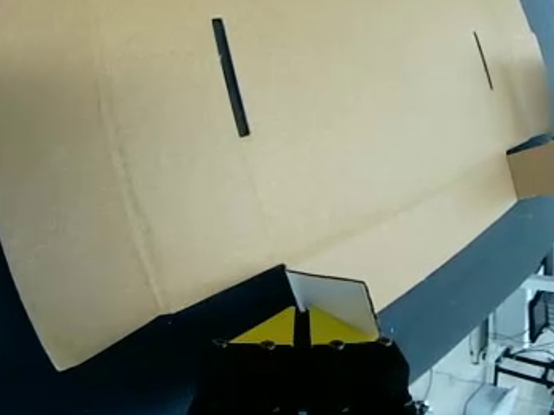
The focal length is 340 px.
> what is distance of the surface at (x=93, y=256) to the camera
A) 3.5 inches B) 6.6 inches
A
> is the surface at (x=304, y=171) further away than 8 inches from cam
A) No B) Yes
A
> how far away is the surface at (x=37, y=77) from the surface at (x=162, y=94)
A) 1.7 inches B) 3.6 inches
A
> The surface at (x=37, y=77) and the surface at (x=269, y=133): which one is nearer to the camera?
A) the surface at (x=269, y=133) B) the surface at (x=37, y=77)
B
